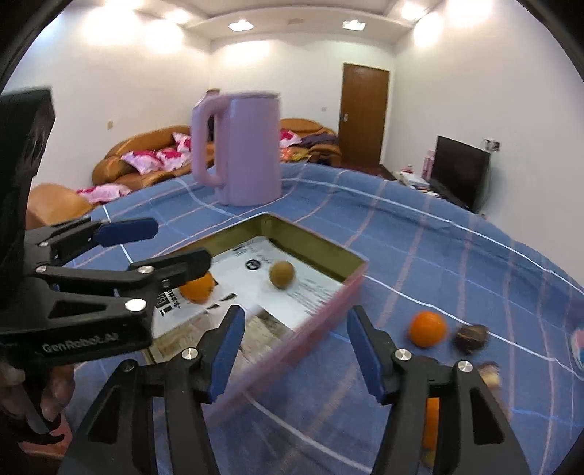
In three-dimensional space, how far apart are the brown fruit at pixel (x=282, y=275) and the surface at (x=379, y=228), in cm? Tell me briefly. roughly 20.0 cm
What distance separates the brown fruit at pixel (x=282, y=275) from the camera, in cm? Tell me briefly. 22.4 cm or so.
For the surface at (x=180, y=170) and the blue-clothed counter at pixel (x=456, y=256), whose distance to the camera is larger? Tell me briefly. The surface at (x=180, y=170) sits farther back.
